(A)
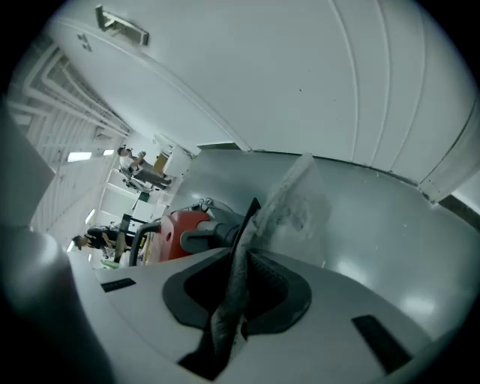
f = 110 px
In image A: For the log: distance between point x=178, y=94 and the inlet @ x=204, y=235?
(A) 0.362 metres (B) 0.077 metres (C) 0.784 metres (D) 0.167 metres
C
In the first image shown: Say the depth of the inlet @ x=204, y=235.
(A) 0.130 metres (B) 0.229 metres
A
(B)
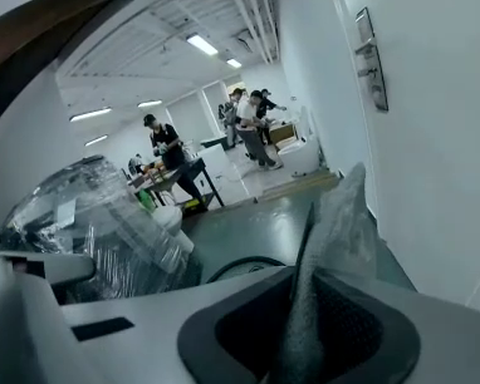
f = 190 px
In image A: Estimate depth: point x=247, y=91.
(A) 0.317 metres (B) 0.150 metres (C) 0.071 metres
A
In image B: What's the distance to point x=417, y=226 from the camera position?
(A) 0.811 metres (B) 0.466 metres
B
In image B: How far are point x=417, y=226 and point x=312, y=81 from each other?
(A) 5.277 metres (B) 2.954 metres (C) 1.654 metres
C
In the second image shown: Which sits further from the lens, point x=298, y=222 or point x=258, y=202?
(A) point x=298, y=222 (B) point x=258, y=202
B
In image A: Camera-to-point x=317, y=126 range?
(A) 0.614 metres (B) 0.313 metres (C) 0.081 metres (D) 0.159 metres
B
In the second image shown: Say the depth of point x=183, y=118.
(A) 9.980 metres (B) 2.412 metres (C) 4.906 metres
C
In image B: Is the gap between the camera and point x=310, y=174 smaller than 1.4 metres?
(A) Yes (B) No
B
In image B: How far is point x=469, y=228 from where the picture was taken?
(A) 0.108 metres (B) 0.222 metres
B
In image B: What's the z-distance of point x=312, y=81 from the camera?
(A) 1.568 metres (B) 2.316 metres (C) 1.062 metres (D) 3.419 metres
A
